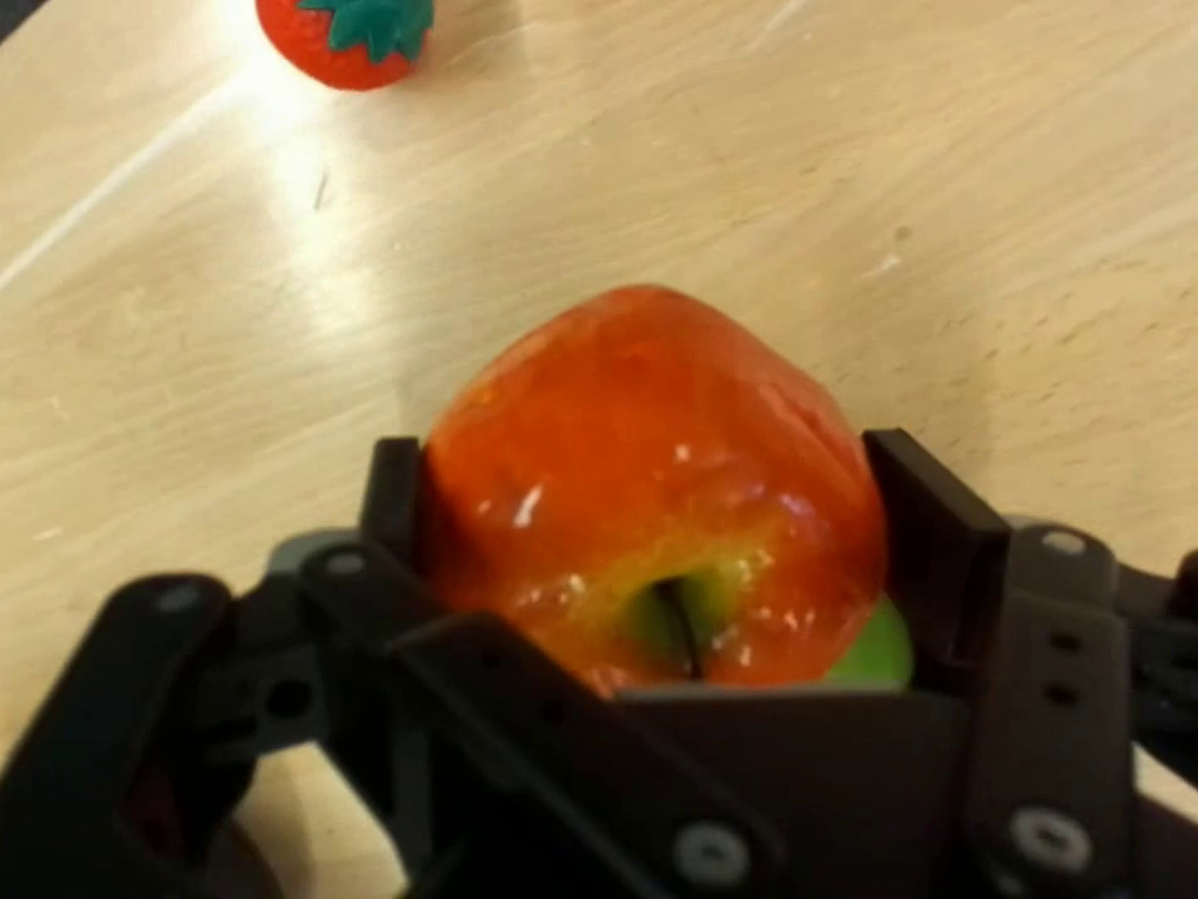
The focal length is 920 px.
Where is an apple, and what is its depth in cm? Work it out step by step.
Location: (653, 507)
Endpoints: (426, 498), (872, 479)
Size in pixels = sqrt((872 - 426)**2 + (498 - 479)**2) = 446 px
Actual size ~ 7.0 cm
Depth = focal length * actual size / size in pixels = 920 * 7.0 / 446 = 14.4 cm
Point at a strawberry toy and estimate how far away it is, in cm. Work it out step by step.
Location: (347, 39)
Endpoints: (273, 45), (422, 45)
Size in pixels = 422 - 273 = 149 px
Actual size ~ 3.9 cm
Depth = focal length * actual size / size in pixels = 920 * 3.9 / 149 = 24.1 cm
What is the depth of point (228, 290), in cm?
31.9
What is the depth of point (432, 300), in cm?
29.0
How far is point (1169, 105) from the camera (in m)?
0.209
